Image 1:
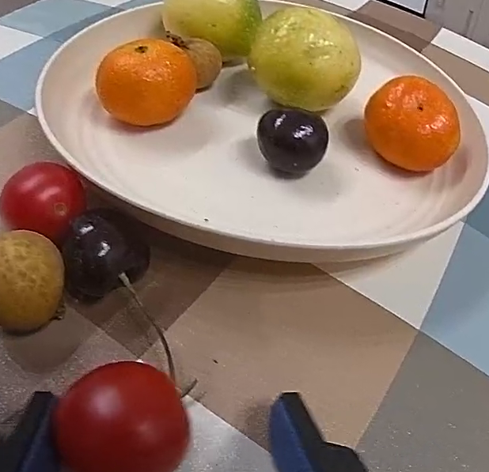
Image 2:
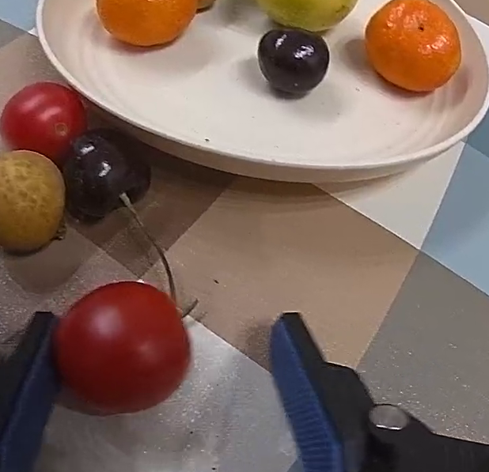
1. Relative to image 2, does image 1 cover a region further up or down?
Up
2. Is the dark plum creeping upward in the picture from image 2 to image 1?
No
